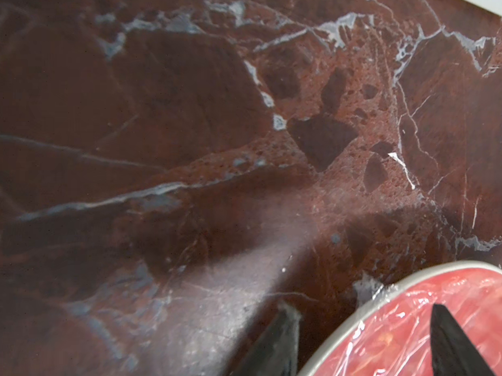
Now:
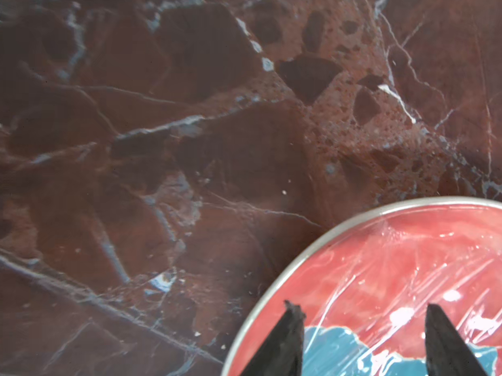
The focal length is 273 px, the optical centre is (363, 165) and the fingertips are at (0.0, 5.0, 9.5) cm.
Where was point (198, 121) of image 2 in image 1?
[176, 190]
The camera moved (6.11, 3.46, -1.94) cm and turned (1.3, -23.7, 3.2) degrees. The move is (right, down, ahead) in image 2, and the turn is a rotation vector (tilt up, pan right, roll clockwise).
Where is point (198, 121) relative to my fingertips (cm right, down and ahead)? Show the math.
Same point in image 1: (176, 190)
Lens distortion: small
Without the rotation = (176, 190) rotated by (-1.3, 23.7, -3.2) degrees = (313, 198)
Shift in x = 313 - 198 = 115 px
Pixels from centre = 313 - 363 = -50 px
Depth = (focal length * move right - pixels from centre * move ahead) / shift = (273 * 6.11 - (-50) * (-1.94)) / 115 = (1668.03 - 97) / 115 = 1571.03 / 115 = 13.7 cm
Right of the camera = (x - centre x) * depth / focal length = (198 - 363) * 13.7 / 273 = -8.3 cm
Down from the camera = (y - centre y) * depth / focal length = (121 - 165) * 13.7 / 273 = -2.2 cm
Offset = (right, down, depth) - fingertips = (-8.3, -2.2, 13.7) - (0.0, 5.0, 9.5) = (-8.3, -7.2, 4.2) cm
Is that point where the fingertips would close? no
